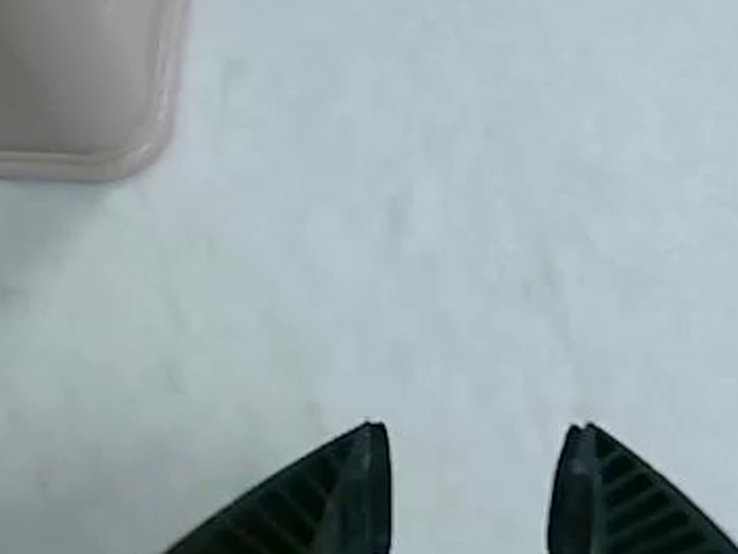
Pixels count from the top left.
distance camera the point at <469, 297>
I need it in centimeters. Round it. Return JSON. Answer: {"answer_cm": 23}
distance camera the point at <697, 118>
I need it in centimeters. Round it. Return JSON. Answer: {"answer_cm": 24}
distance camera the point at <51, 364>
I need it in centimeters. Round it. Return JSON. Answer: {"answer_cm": 23}
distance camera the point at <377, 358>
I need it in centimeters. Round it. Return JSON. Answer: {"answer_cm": 22}
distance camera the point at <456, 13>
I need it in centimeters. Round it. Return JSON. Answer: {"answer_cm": 26}
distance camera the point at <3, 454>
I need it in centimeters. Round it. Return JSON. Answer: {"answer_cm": 22}
